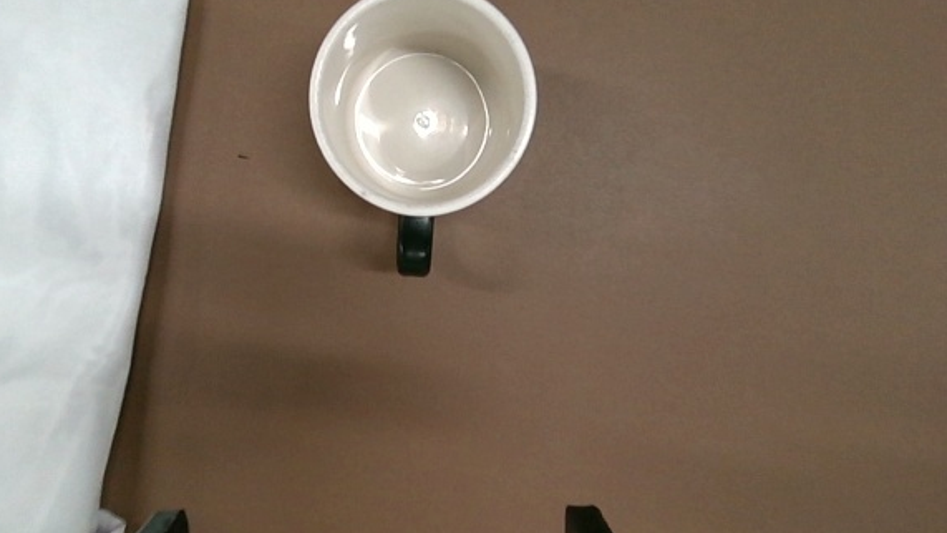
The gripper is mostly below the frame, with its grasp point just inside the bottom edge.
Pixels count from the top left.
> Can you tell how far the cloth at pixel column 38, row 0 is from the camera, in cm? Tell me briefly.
It's about 34.1 centimetres away.
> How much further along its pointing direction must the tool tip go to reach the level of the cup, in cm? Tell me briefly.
I'd say 19.3 centimetres.
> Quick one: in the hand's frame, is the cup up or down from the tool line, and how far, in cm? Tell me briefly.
You need 14.5 centimetres up.
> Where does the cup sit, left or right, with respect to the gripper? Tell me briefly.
Should be right.
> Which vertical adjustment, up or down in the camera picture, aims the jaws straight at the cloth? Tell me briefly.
Direction: up.
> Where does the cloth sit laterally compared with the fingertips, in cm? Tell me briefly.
19.2 centimetres to the left.
